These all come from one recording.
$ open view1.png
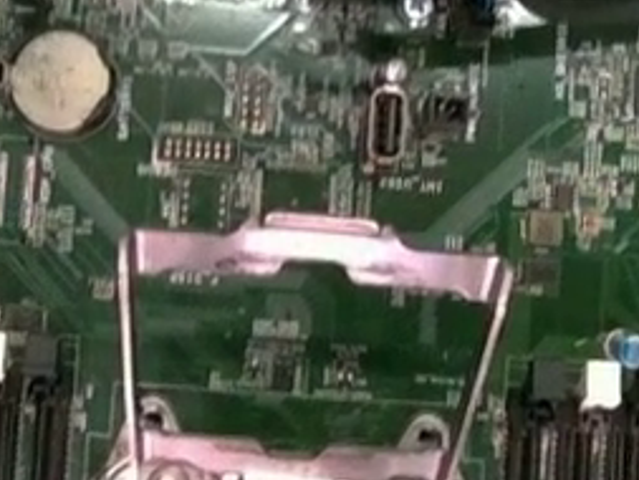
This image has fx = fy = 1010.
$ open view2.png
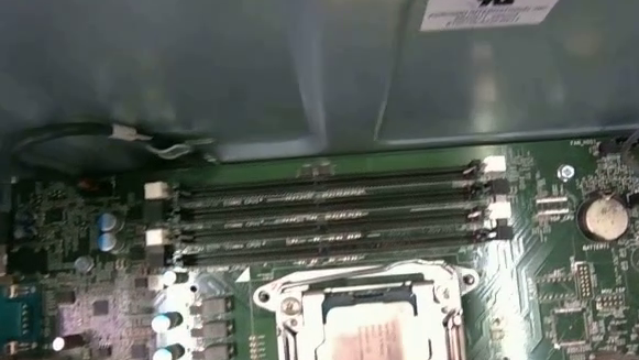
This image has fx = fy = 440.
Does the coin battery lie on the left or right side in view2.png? right
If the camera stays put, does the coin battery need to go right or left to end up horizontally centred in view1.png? right
